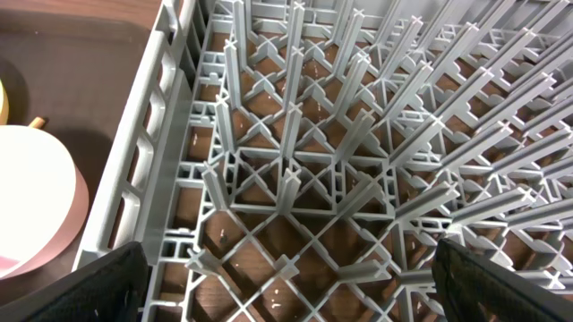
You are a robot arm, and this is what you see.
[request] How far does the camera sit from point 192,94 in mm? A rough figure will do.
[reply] 283 mm
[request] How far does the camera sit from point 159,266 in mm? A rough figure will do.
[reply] 227 mm
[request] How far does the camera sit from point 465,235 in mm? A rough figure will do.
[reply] 259 mm
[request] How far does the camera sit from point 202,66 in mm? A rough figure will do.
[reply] 304 mm
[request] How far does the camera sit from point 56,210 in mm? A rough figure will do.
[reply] 241 mm
